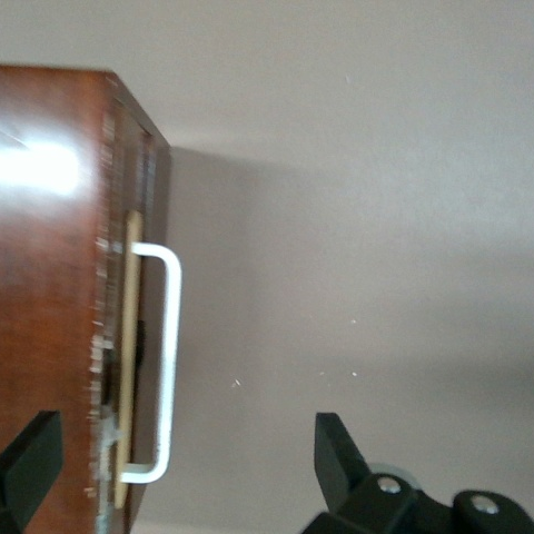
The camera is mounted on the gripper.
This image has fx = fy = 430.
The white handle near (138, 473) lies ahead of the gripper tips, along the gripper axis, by 0.122 m.
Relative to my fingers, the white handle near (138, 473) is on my left.
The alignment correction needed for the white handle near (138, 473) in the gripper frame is 0.042 m to the left and 0.087 m down.
